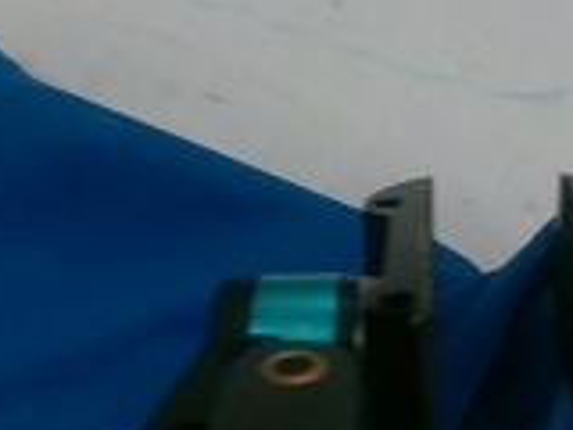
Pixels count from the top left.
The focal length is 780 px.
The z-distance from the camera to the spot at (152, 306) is 15.2 cm.
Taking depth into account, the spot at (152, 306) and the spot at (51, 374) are 2.1 cm apart.
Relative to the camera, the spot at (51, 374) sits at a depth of 14.8 cm.
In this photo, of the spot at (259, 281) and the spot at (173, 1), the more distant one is the spot at (173, 1).
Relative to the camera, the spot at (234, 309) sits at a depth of 8.5 cm.
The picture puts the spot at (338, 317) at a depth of 8.1 cm.
